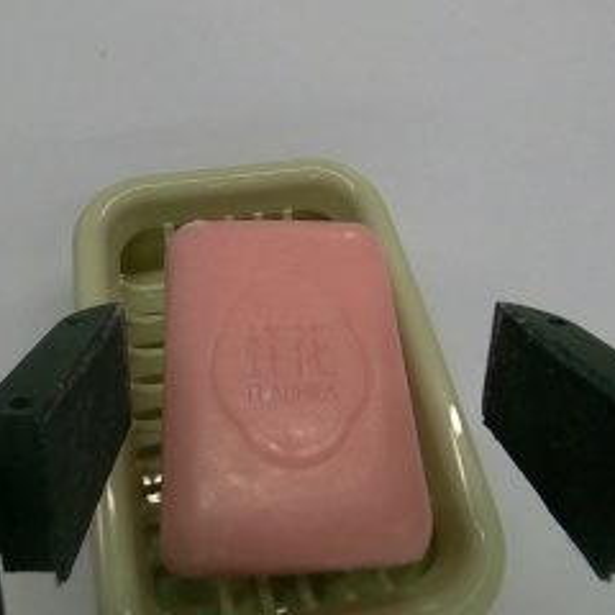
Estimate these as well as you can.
the salmon-pink soap bar width, estimated (inches): 1.9
the salmon-pink soap bar end-to-end length (inches): 2.9
measured depth of the salmon-pink soap bar (inches): 4.1
